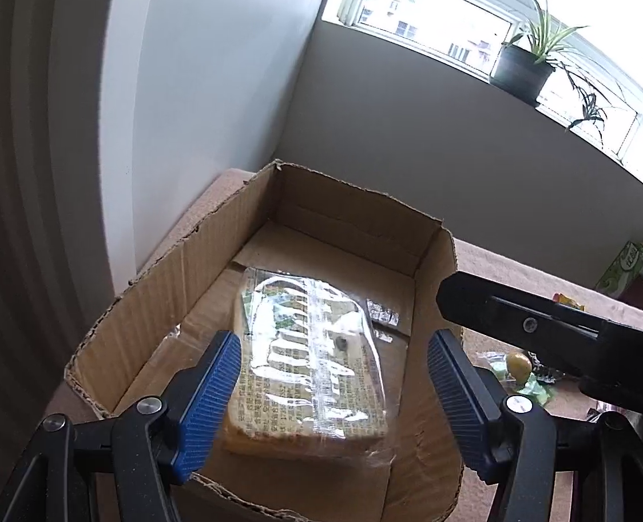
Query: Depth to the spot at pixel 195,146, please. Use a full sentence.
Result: The z-distance from the camera to the spot at pixel 195,146 is 11.7 in.
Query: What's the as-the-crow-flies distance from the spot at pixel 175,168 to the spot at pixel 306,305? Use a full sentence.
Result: The real-world distance between the spot at pixel 175,168 and the spot at pixel 306,305 is approximately 6.7 in.
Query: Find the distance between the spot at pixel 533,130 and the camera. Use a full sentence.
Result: Looking through the camera, the spot at pixel 533,130 is about 27.1 in away.
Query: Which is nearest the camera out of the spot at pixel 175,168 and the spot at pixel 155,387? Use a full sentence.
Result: Between the spot at pixel 175,168 and the spot at pixel 155,387, the one more in the foreground is the spot at pixel 155,387.
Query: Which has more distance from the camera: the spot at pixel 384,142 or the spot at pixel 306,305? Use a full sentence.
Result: As for the spot at pixel 306,305 and the spot at pixel 384,142, the farther away is the spot at pixel 384,142.
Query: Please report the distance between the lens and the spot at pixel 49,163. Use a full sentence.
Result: The spot at pixel 49,163 has a depth from the camera of 5.9 in.
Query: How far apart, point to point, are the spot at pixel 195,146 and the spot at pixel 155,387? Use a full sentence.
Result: The straight-line distance between the spot at pixel 195,146 and the spot at pixel 155,387 is 8.5 in.
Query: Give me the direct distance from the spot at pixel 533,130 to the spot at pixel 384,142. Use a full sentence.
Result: A straight line from the spot at pixel 533,130 to the spot at pixel 384,142 would be 14.7 in long.
